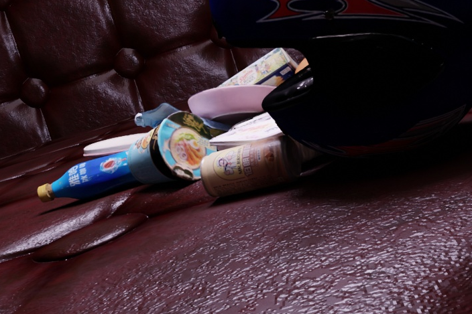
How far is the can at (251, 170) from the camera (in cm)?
76.3
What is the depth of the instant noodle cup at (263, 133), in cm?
87.9
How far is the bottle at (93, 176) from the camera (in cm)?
107.2
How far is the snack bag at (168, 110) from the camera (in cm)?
105.0
